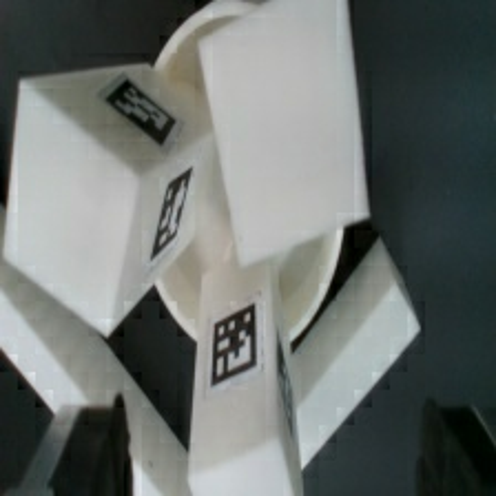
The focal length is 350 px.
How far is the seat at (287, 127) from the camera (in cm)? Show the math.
Actual size ≈ 3.4 cm
Edges: (217, 140), (356, 115)
Apparent size = √((356 − 217)² + (140 − 115)²) = 141 px
Depth = focal length × actual size ÷ apparent size = 350 × 3.4 ÷ 141 = 8.4 cm
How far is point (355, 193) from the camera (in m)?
0.09
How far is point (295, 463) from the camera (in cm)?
13.9
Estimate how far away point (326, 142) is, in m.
0.09
